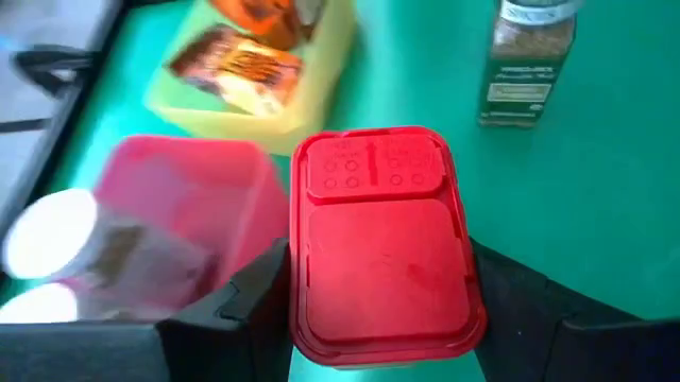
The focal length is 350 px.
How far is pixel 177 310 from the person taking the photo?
0.235m

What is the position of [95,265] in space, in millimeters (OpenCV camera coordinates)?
(-128, 37, 176)

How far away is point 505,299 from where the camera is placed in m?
0.075

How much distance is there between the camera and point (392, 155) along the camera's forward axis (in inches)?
3.80

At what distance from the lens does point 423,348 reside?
0.077 metres

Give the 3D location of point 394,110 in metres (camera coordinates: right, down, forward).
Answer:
(0.044, -0.072, 0.293)

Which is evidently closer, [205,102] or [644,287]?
[644,287]

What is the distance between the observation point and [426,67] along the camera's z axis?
1.000 feet

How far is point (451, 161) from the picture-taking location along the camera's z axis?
97mm

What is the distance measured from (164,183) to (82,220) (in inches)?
4.61

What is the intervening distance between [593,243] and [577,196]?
1.28 inches

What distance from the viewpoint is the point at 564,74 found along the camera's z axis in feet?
0.887

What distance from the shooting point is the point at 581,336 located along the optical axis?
54 millimetres

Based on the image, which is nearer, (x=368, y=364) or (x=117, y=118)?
(x=368, y=364)

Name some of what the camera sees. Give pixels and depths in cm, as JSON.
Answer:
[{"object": "red lid", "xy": [383, 239], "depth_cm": 8.6}, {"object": "pink bin", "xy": [202, 207], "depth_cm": 29.1}]

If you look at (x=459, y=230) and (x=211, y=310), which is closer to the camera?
(x=211, y=310)

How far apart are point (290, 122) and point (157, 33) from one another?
0.305 metres

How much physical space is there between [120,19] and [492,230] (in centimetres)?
51.0
